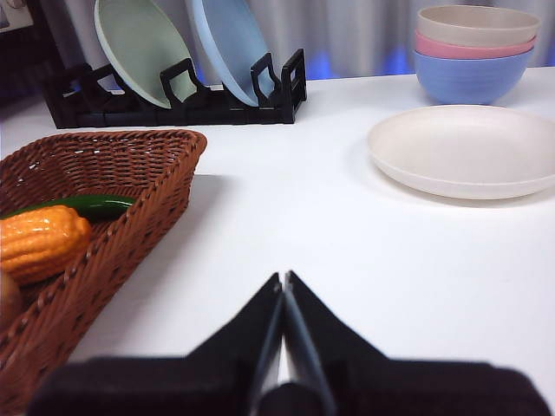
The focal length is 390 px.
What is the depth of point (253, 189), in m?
0.415
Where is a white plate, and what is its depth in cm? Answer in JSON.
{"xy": [471, 152], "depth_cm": 42.2}
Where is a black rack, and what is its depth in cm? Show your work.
Location: (78, 101)
Edge pixels: (47, 103), (305, 85)
Size in pixels = sqrt((305 - 47)**2 + (103 - 85)**2) = 259 px
True size ~ 41.8 cm
Depth = focal length * true size / size in pixels = 390 * 41.8 / 259 = 62.9 cm
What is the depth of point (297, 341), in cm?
9.9
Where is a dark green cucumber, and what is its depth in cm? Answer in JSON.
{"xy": [93, 207], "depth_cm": 34.3}
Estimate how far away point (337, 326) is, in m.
0.092
